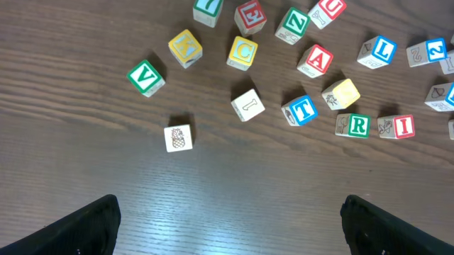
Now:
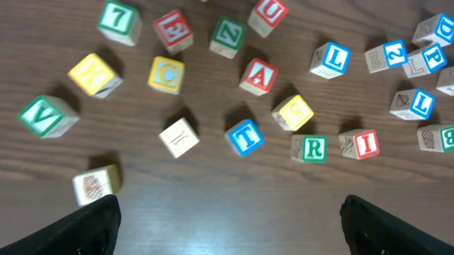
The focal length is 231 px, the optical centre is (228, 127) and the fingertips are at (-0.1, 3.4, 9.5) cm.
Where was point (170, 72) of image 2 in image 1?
[246, 50]
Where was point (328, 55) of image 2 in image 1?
[377, 47]
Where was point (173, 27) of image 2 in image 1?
[252, 13]
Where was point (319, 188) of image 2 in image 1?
[357, 163]
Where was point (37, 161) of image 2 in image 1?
[130, 115]
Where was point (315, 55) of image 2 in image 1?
[363, 47]
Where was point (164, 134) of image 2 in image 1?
[237, 100]
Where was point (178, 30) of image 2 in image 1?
[255, 15]
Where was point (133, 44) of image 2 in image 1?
[213, 26]
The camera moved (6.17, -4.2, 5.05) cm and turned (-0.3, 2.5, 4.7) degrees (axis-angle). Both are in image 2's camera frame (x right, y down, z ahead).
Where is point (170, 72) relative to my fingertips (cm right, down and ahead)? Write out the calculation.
In image 1: (246, 50)
Lens distortion: small
With the camera's turn undone = (246, 50) rotated by (0.3, -2.5, -4.7) degrees = (230, 48)
Parallax in x = 230 - 170 = 60 px
Pixels from centre = 230 - 228 = 2 px
Depth = (focal length * move right - pixels from centre * move ahead) / parallax = (231 * 6.17 - 2 * 5.05) / 60 = (1425.27 - 10.1) / 60 = 1415.17 / 60 = 23.6 cm
Right of the camera = (x - centre x) * depth / focal length = (170 - 228) * 23.6 / 231 = -5.9 cm
Down from the camera = (y - centre y) * depth / focal length = (72 - 127) * 23.6 / 231 = -5.6 cm
Offset = (right, down, depth) - fingertips = (-5.9, -5.6, 23.6) - (-0.1, 3.4, 9.5) = (-5.8, -9.0, 14.1) cm
Would closing now pinch that exact spot? no
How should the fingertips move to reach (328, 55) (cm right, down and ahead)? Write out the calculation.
In image 1: (377, 47)
Lens distortion: small
With the camera's turn undone = (377, 47) rotated by (0.3, -2.5, -4.7) degrees = (357, 36)
Parallax in x = 357 - 328 = 29 px
Pixels from centre = 357 - 228 = 129 px
Depth = (focal length * move right - pixels from centre * move ahead) / parallax = (231 * 6.17 - 129 * 5.05) / 29 = (1425.27 - 651.45) / 29 = 773.82 / 29 = 26.7 cm
Right of the camera: about 11.7 cm
Down from the camera: about -8.4 cm
Offset = (right, down, depth) - fingertips = (11.7, -8.4, 26.7) - (-0.1, 3.4, 9.5) = (11.8, -11.8, 17.2) cm
Would closing now pinch that exact spot? no
